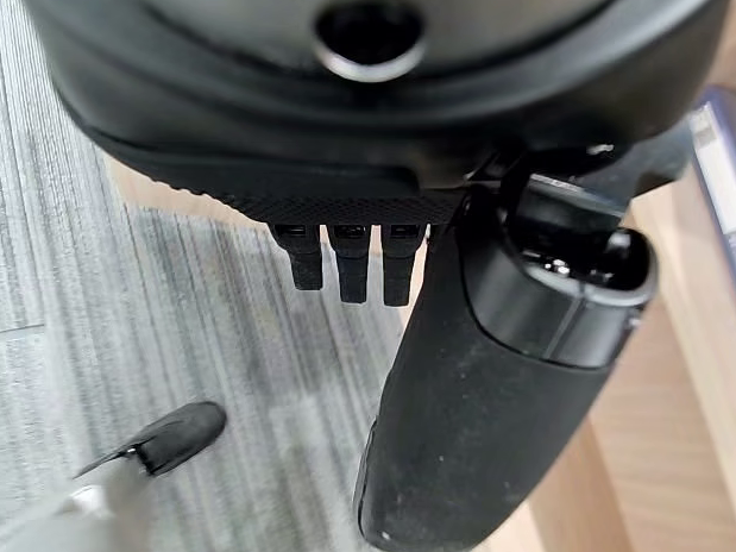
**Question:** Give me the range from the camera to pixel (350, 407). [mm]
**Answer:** Depth: 627 millimeters.

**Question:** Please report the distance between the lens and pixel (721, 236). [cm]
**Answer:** Its depth is about 34.4 centimeters.

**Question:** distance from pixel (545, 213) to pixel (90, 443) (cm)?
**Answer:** They're about 62.1 centimeters apart.

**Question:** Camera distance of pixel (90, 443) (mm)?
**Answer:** The camera is 481 millimeters from pixel (90, 443).

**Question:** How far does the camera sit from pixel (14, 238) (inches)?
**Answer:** The depth is 19.5 inches.

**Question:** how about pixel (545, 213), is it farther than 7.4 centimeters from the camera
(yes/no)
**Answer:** No

